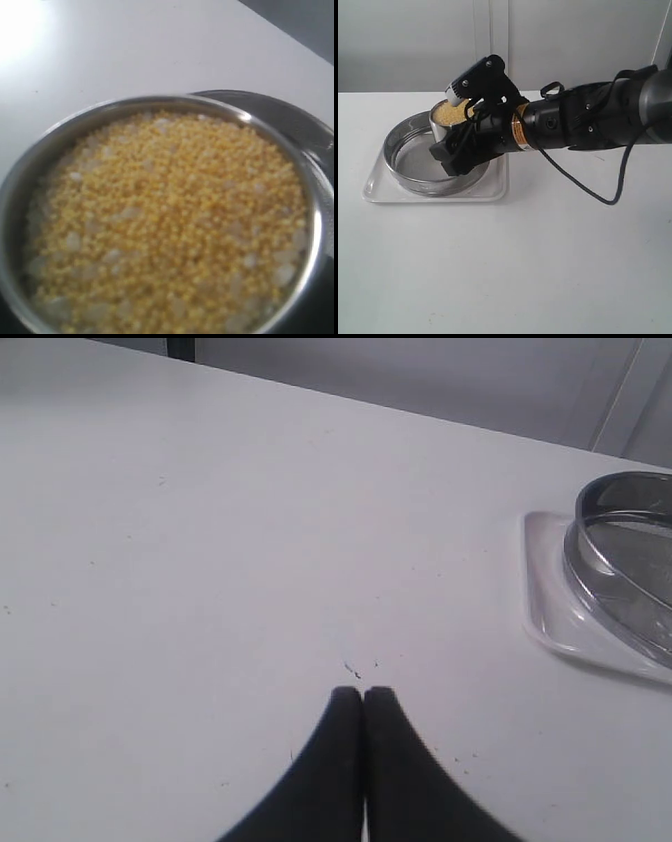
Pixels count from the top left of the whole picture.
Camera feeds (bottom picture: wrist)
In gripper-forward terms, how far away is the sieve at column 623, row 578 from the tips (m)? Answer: Around 0.253 meters forward.
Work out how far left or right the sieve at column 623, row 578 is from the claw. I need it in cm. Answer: It comes to 18.2 centimeters right.
